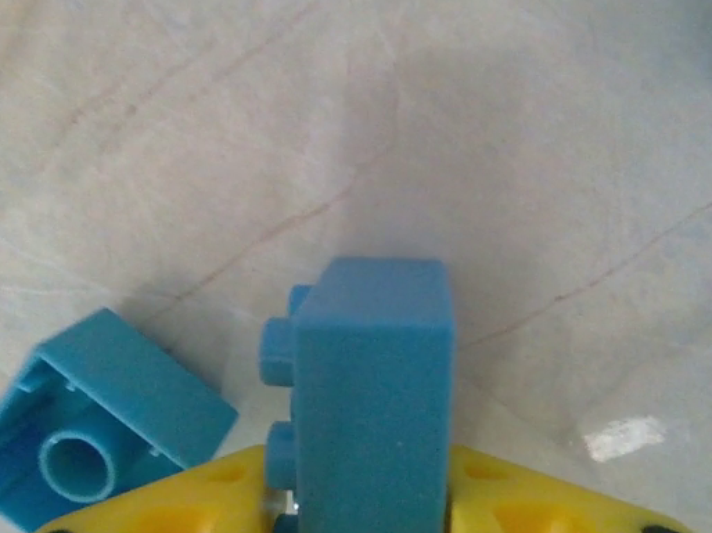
The depth at the point at (425, 6) is 83 mm.
Relative to the camera, the point at (615, 137) sits at a depth of 85 mm.
The blue brick located at (373, 392) is at a depth of 68 mm.
From the viewpoint of this photo, the point at (241, 125) is 91 mm away.
The estimated depth of the point at (22, 249) from the camera is 102 mm.
